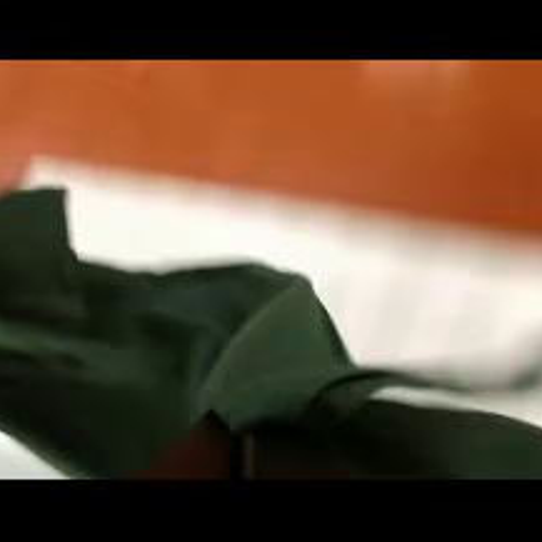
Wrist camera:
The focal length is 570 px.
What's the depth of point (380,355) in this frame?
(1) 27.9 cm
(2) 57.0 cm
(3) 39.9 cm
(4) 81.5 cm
(2) 57.0 cm
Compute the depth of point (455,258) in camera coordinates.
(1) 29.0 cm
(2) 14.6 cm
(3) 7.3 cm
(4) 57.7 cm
(4) 57.7 cm
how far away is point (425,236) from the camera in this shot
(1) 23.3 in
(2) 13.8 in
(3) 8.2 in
(1) 23.3 in
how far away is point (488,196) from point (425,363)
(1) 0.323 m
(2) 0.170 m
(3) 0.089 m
(2) 0.170 m
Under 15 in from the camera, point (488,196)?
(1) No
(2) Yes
(1) No
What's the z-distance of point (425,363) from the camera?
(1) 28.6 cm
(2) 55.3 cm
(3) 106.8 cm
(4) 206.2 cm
(2) 55.3 cm
